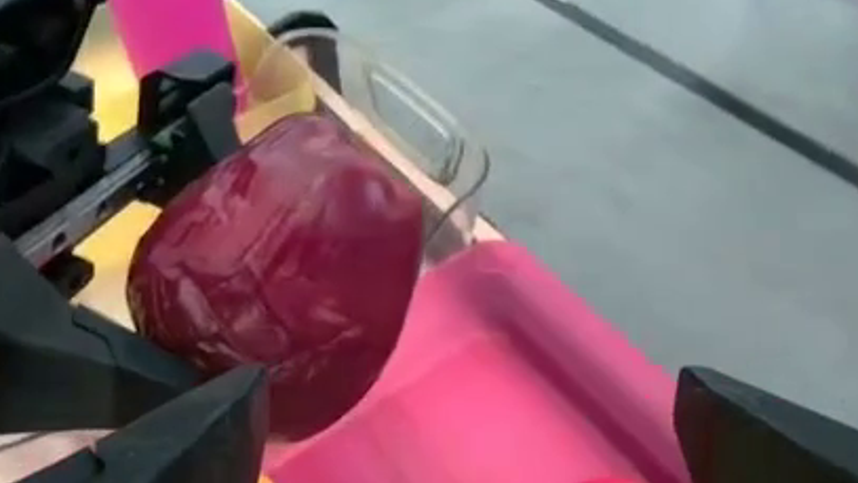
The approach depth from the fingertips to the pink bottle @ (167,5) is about 359 millimeters.
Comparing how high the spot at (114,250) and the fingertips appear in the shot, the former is higher.
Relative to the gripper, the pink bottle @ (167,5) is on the left.
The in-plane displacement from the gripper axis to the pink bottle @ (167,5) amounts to 161 millimeters to the left and 63 millimeters up.
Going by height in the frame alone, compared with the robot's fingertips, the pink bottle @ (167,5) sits higher.
